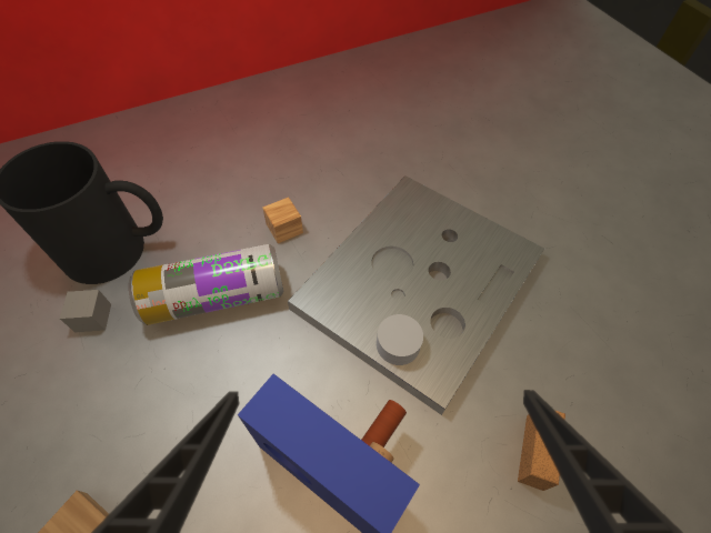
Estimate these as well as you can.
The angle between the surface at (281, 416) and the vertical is 90°.
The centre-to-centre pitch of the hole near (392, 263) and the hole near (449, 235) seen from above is 73 mm.
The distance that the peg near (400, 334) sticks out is 21 mm.
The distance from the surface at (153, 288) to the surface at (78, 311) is 78 mm.
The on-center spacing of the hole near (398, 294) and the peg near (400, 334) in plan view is 53 mm.
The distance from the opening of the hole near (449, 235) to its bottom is 15 mm.
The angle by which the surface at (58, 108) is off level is 90°.
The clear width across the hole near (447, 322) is 33 mm.
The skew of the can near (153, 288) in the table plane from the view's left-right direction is 15°.
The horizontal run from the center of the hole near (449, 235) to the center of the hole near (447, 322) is 104 mm.
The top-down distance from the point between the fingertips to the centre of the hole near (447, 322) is 173 mm.
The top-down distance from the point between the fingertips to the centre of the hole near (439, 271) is 225 mm.
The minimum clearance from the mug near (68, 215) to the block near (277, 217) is 99 mm.
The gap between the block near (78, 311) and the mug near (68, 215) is 25 mm.
